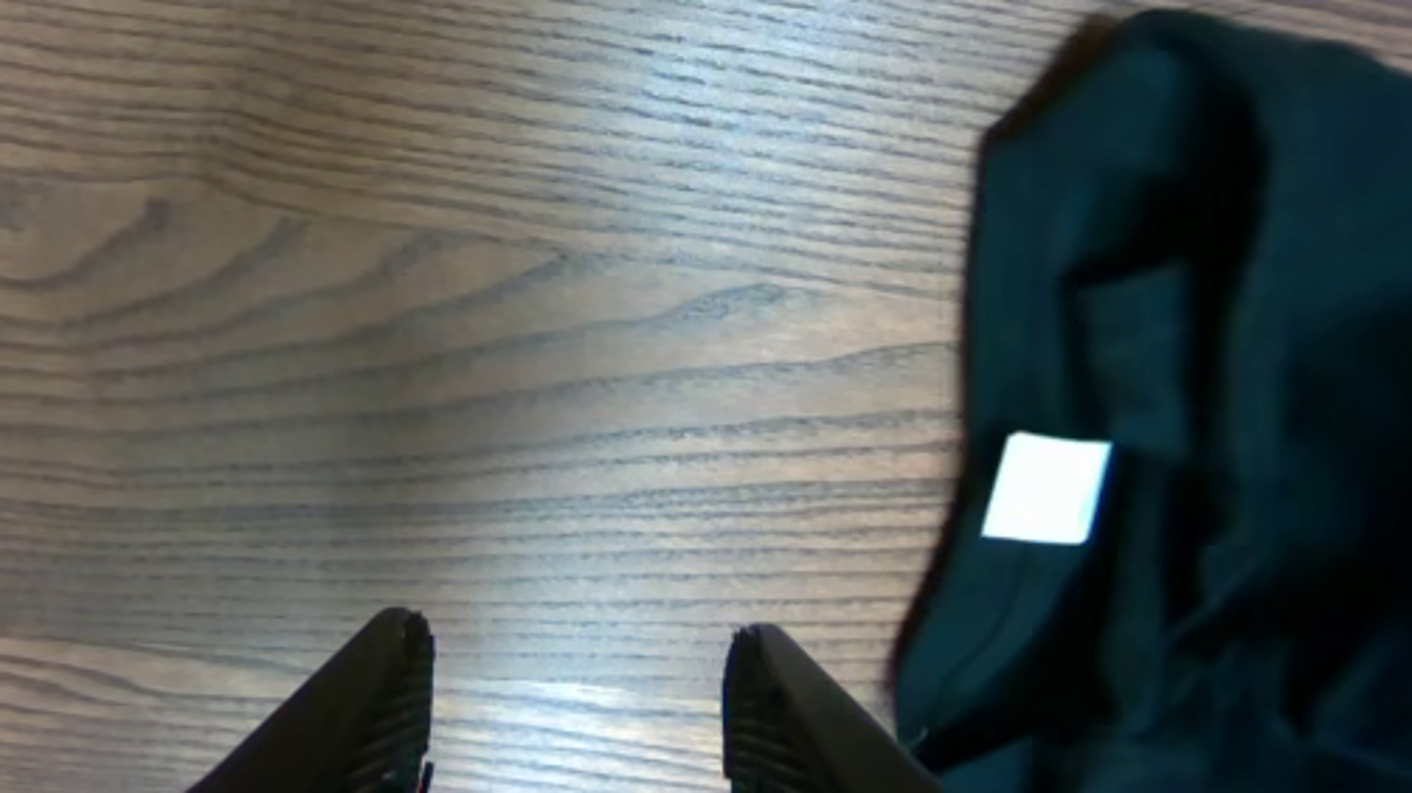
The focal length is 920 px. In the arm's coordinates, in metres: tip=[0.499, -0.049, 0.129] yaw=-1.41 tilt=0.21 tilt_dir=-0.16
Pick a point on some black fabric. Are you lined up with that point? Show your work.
Black fabric: pixel (1191, 679)
Going straight down, the gripper lands at: (546, 334)
Offset right in the picture ≈ 0.180 m
Offset up in the picture ≈ -0.098 m
Picture right, in the arm's axes = (cos(yaw), sin(yaw)) = (cos(-1.41), sin(-1.41)) = (0.160, -0.987)
Picture up, in the arm's axes = (-sin(yaw), cos(yaw)) = (0.987, 0.160)
Move = offset right × picture right + offset up × picture up = 0.180 × (0.160, -0.987) + (-0.098) × (0.987, 0.160) = (-0.068, -0.193) m
Goal = tip + move = (0.499, -0.049) + (-0.068, -0.193) = (0.431, -0.242) m
Length of the move = √((-0.068)² + (-0.193)²) = 0.205 m
Lined up (within 0.02 m)? 0.205 ≥ 0.02, so no
